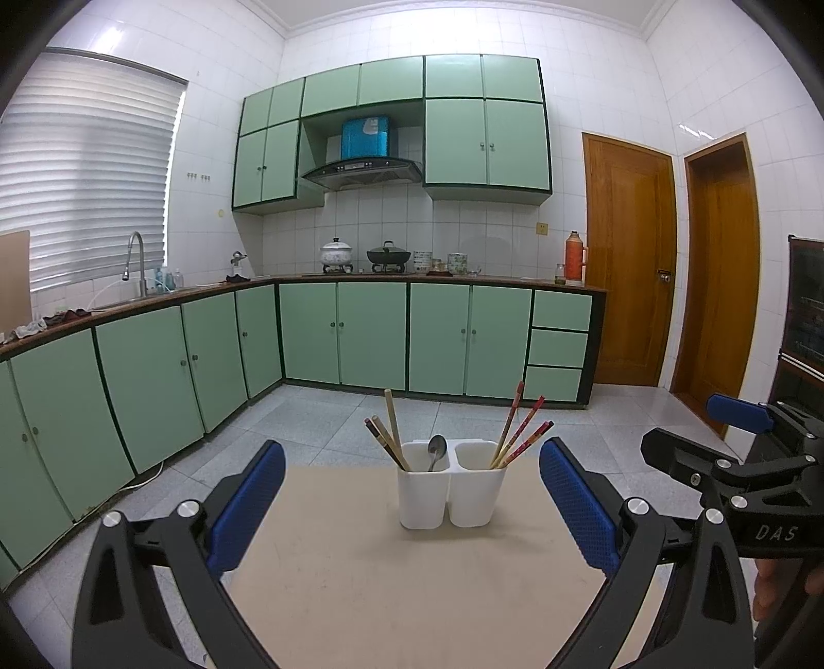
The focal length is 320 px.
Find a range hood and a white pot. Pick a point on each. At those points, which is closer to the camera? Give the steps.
Range hood: at (353, 173), depth ≈ 181.2 cm
White pot: at (336, 251), depth ≈ 208.4 cm
Comparison: 181.2 < 208.4
Closer: range hood
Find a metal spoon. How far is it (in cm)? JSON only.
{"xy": [436, 449], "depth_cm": 44.0}
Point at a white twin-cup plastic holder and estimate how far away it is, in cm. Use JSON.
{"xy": [462, 484], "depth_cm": 38.9}
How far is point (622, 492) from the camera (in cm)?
106.1
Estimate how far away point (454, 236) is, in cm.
221.1
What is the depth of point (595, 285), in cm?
208.0
